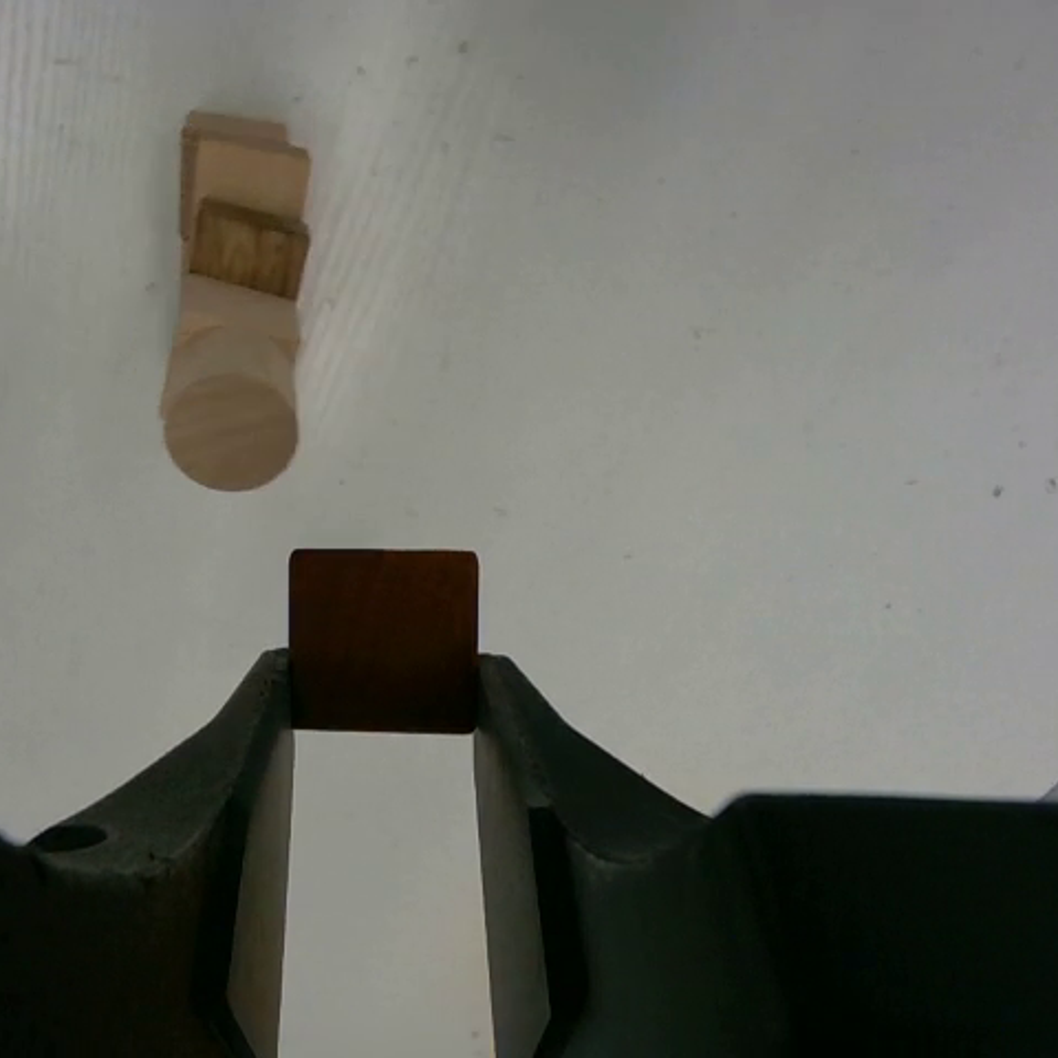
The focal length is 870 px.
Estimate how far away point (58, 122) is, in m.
0.255
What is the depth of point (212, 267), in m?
0.229
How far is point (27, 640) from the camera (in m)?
0.362
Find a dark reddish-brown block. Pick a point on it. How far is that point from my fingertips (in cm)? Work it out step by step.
Where the fingertips would meet: pixel (392, 647), depth ≈ 14.9 cm
Dark reddish-brown block: pixel (382, 631), depth ≈ 13.5 cm
Ahead = object depth - fingertip depth = 13.5 - 14.9 = -1.4 cm
Right of the fingertips ≈ -0.1 cm
Down from the fingertips ≈ -0.4 cm
Straight-line distance = √(ahead² + right² + down²) = √((-1.4)² + (-0.1)² + (-0.4)²) = 1.5 cm
